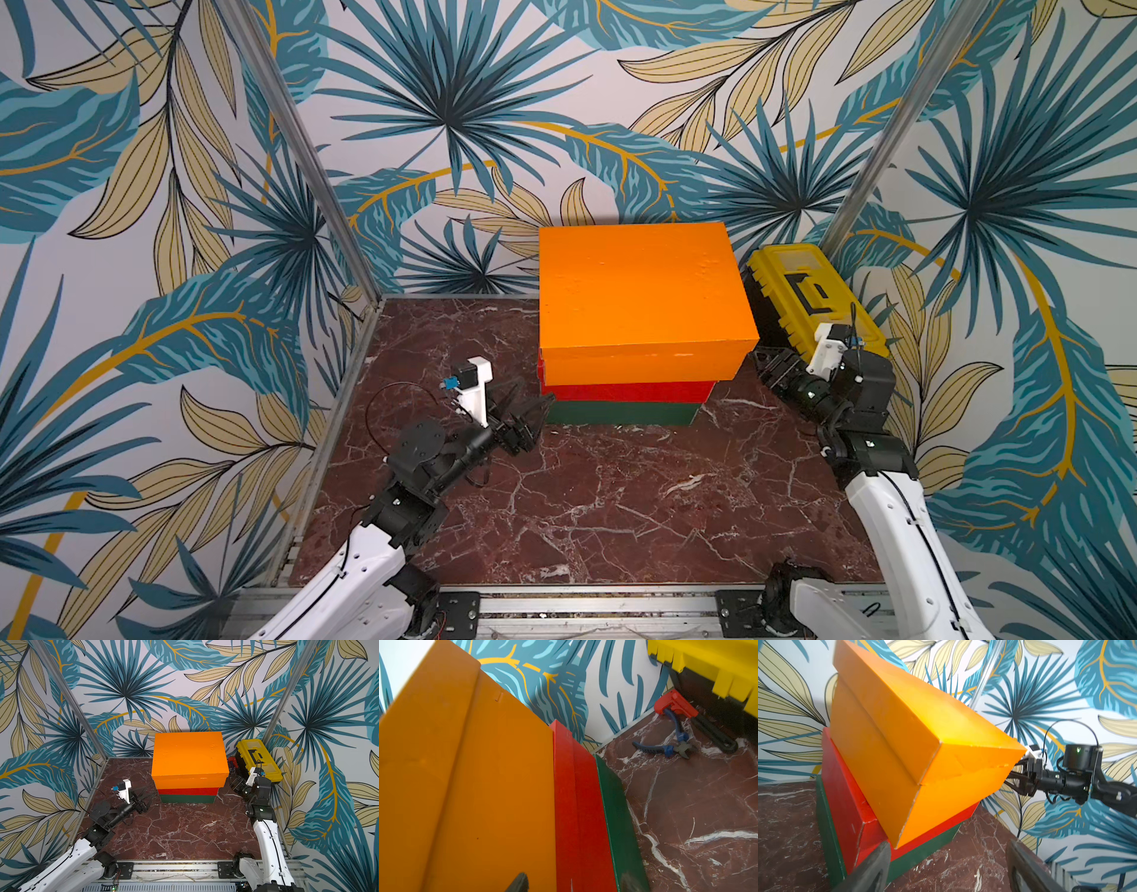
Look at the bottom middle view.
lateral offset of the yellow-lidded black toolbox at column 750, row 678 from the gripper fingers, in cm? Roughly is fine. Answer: right by 19 centimeters
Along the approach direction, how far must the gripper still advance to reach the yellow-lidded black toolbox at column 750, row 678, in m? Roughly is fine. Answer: 0.15 meters
